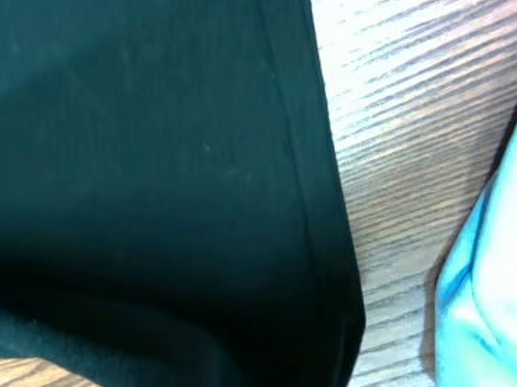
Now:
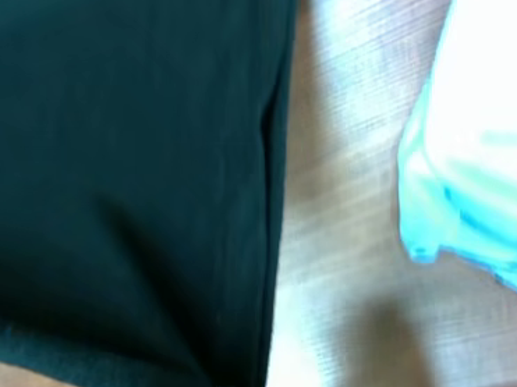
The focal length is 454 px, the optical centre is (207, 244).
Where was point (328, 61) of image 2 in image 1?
[340, 157]
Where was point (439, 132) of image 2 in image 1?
[497, 271]
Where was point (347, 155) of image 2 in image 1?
[364, 280]
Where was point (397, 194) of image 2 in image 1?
[431, 334]
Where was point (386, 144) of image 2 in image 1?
[418, 270]
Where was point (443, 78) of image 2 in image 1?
[509, 201]
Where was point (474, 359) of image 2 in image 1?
out of view
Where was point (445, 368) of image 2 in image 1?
out of view
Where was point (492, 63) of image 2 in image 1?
out of view
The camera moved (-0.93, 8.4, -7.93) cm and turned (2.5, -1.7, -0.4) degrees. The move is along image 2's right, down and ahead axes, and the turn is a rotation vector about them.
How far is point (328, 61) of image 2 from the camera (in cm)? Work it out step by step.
In image 1: (340, 157)
Lens distortion: small
Corrected for the turn = (340, 157) rotated by (-2.5, 1.7, 0.4) degrees = (354, 178)
Disparity in y = 178 - 61 = 117 px
Pixels from centre = 178 - 244 = -66 px
Depth = (focal length × move down - pixels from centre × move ahead) / disparity = (454 × 8.4 - (-66) × (-7.93)) / 117 = (3813.6 - 523.38) / 117 = 3290.22 / 117 = 28.1 cm
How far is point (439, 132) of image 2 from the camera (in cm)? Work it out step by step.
In image 1: (497, 271)
Lens distortion: small
Corrected for the turn = (497, 271) rotated by (-2.5, 1.7, 0.4) degrees = (517, 294)
Disparity in y = 294 - 132 = 162 px
Pixels from centre = 294 - 244 = 50 px
Depth = (focal length × move down - pixels from centre × move ahead) / disparity = (454 × 8.4 - 50 × (-7.93)) / 162 = (3813.6 - (-396.5)) / 162 = 4210.1 / 162 = 26.0 cm
